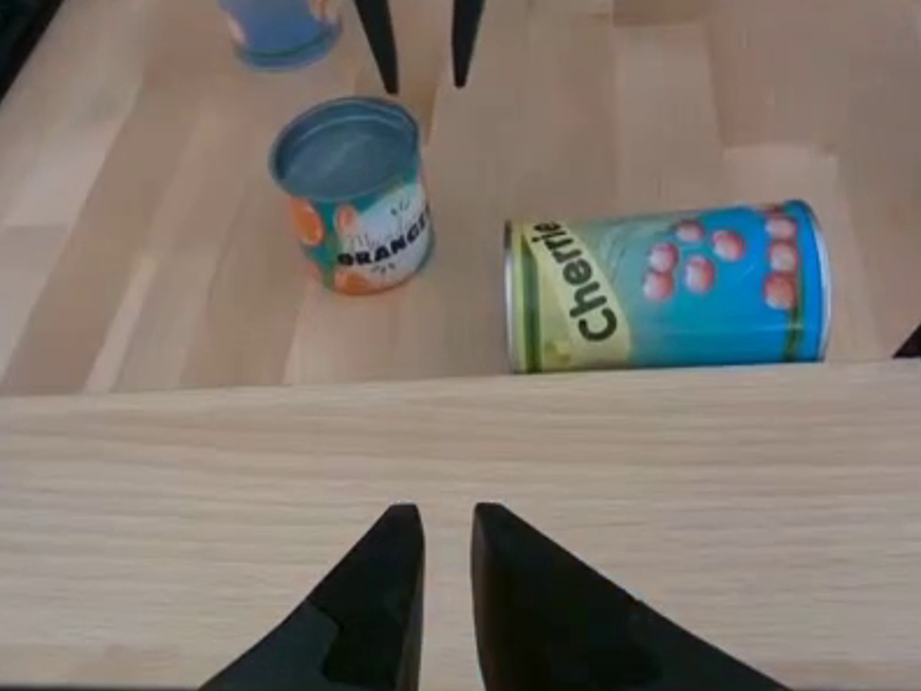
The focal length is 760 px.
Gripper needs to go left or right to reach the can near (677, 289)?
right
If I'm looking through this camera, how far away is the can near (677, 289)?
23.8 centimeters
